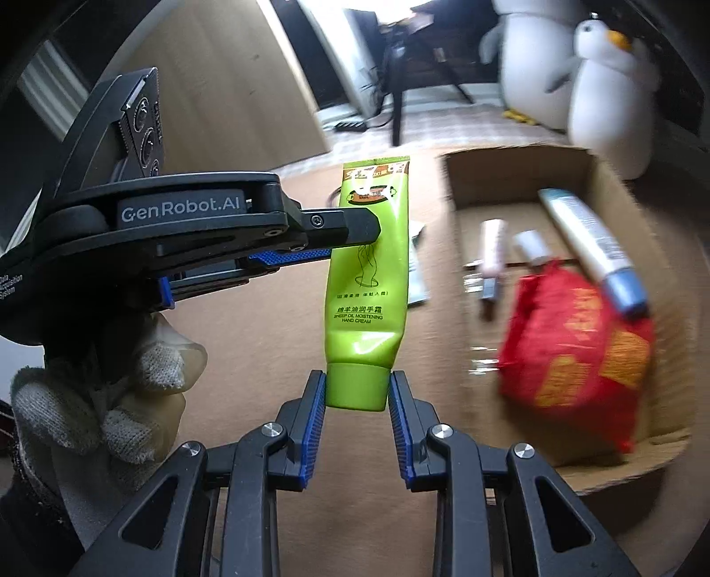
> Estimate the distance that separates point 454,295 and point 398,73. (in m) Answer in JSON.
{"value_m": 0.316}
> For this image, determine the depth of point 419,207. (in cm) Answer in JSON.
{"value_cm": 27.0}
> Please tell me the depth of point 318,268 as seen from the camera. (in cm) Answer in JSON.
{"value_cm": 28.0}
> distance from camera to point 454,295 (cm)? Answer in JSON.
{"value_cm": 21.5}
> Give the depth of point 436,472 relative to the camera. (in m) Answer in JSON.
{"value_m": 0.064}
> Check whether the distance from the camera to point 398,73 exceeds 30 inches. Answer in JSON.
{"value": false}
